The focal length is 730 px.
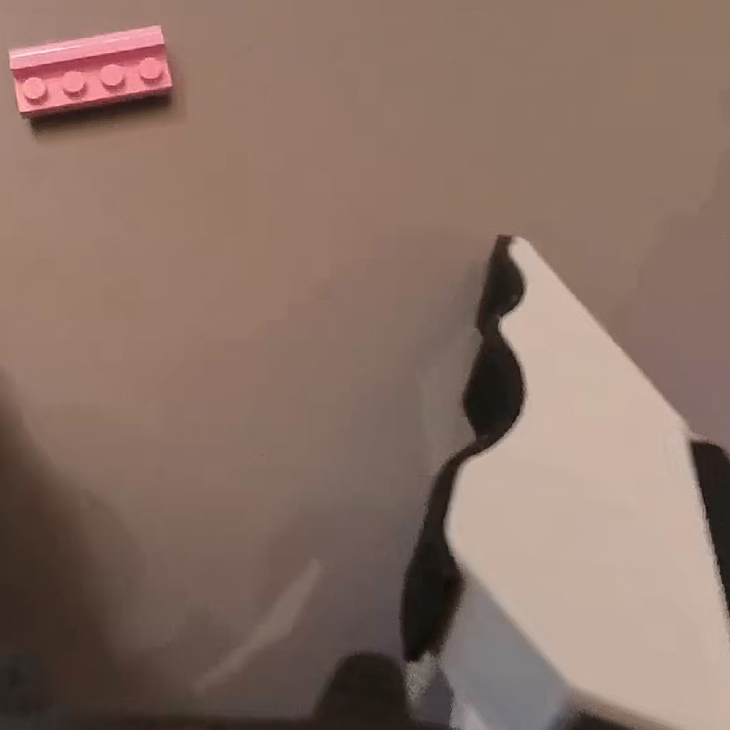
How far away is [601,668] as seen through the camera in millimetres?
71

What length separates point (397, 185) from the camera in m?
0.16

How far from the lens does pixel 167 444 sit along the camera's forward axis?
138mm

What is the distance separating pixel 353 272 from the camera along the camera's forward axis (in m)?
0.15

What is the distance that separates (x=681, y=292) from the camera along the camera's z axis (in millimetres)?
170

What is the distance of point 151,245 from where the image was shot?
141mm

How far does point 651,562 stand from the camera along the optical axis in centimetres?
8.1

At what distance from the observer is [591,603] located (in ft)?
0.25
